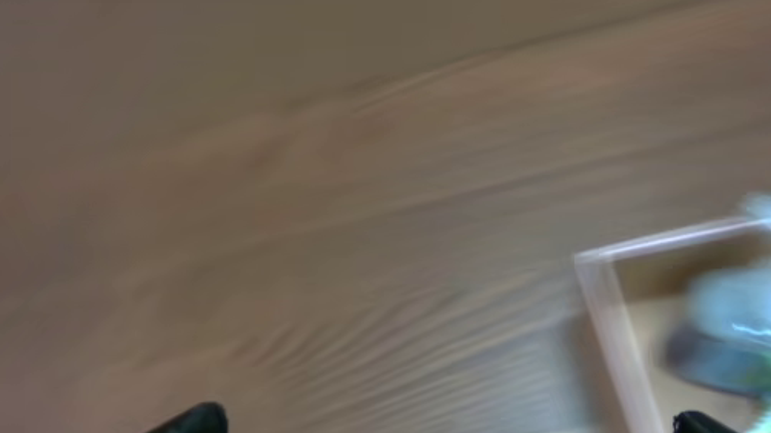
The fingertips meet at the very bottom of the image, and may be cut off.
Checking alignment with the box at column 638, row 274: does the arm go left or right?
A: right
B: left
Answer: A
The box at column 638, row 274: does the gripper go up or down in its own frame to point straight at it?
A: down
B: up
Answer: A
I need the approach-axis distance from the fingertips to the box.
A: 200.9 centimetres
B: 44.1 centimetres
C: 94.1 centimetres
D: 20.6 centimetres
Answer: D
